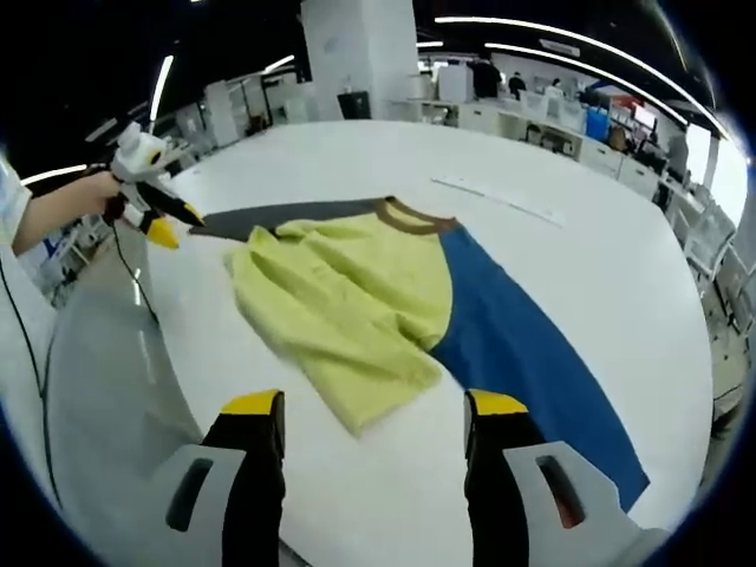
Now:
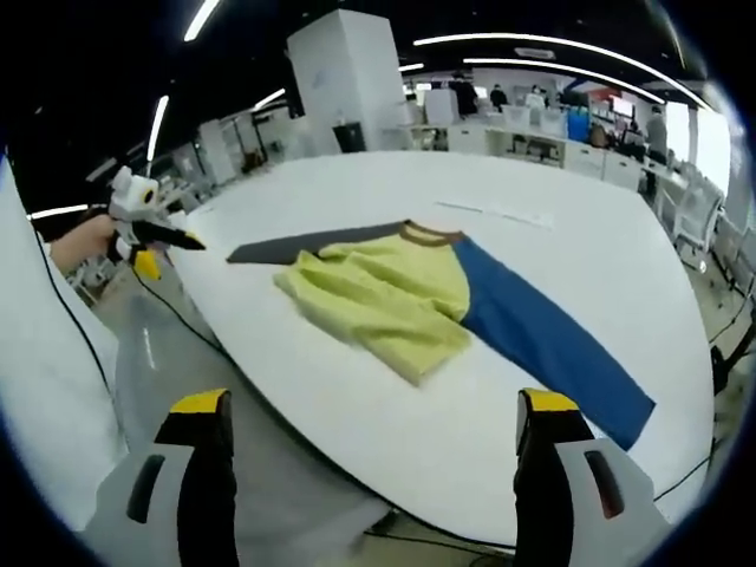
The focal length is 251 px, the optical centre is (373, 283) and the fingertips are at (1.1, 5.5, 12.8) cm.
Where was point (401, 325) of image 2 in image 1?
[344, 349]
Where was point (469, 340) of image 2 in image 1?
[438, 378]
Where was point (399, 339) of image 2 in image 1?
[343, 366]
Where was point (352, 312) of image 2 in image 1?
[287, 319]
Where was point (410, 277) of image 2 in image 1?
[377, 274]
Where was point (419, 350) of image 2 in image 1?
[366, 386]
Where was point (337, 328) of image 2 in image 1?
[268, 337]
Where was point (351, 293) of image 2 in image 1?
[296, 290]
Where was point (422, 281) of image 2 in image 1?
[391, 282]
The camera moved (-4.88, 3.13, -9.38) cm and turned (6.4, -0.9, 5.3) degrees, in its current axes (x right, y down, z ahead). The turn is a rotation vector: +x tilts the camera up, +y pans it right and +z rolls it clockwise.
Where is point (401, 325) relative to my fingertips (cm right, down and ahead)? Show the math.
Match in image 1: (344, 349)
Lens distortion: small
Corrected for the turn = (344, 349) rotated by (-6.4, 0.9, -5.3) degrees = (355, 382)
Parallax in y = 382 − 325 = 57 px
Pixels from centre = 382 − 283 = 99 px
Depth = (focal length × move down − pixels from centre × move ahead) / parallax = (251 × 3.13 − 99 × (-9.38)) / 57 = (785.63 − (-928.62)) / 57 = 1714.25 / 57 = 30.1 cm
Right of the camera = (x − centre x) × depth / focal length = (401 − 373) × 30.1 / 251 = 3.4 cm
Down from the camera = (y − centre y) × depth / focal length = (325 − 283) × 30.1 / 251 = 5.0 cm
From the fingertips = (right, down, depth) − fingertips = (3.4, 5.0, 30.1) − (1.1, 5.5, 12.8) = (2.3, -0.5, 17.3) cm
If I closed now, would that point be between the fingertips? no
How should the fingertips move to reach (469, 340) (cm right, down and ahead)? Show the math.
Match in image 1: (438, 378)
Lens distortion: small
Corrected for the turn = (438, 378) rotated by (-6.4, 0.9, -5.3) degrees = (456, 405)
Parallax in y = 405 − 340 = 65 px
Pixels from centre = 405 − 283 = 122 px
Depth = (focal length × move down − pixels from centre × move ahead) / parallax = (251 × 3.13 − 122 × (-9.38)) / 65 = (785.63 − (-1144.36)) / 65 = 1929.99 / 65 = 29.7 cm
Right of the camera ≈ 12.2 cm
Down from the camera ≈ 7.2 cm
From the fingertips = (right, down, depth) − fingertips = (12.2, 7.2, 29.7) − (1.1, 5.5, 12.8) = (11.1, 1.7, 16.9) cm
If I closed now, would that point be between the fingertips? no
